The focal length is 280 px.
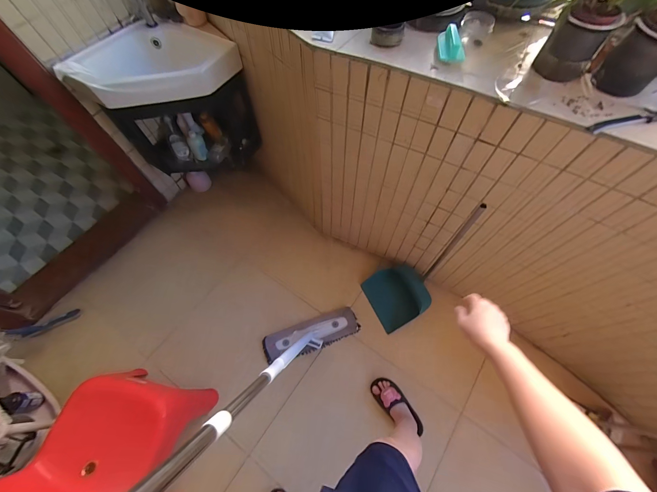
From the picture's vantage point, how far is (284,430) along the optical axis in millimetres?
1075

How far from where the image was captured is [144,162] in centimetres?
139.0

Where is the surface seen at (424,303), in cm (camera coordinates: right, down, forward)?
(41.0, 24.6, 120.1)

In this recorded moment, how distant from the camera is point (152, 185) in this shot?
1445 mm

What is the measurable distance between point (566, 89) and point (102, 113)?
1.556m

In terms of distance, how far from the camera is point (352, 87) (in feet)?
2.407

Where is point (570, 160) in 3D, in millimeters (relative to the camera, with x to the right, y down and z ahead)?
(528, -187, 615)

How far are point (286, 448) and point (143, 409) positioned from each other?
58.9cm

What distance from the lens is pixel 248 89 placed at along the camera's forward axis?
3.852 feet

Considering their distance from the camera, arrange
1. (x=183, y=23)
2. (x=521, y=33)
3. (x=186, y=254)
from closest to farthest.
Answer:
(x=521, y=33) < (x=183, y=23) < (x=186, y=254)

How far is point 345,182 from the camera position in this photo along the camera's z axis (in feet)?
3.575

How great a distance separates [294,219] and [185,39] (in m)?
0.871

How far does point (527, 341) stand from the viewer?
118.9cm

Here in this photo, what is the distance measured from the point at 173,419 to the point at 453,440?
994 millimetres

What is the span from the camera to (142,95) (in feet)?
3.297

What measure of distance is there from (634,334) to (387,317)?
2.501 feet

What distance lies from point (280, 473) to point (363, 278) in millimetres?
815

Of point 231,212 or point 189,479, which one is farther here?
point 231,212

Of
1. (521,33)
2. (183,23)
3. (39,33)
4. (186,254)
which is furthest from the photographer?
(186,254)

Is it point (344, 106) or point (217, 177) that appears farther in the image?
point (217, 177)

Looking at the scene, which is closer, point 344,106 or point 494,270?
point 344,106

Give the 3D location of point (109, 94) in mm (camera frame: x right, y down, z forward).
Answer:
(-712, -494, 919)

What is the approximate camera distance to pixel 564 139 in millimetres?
587
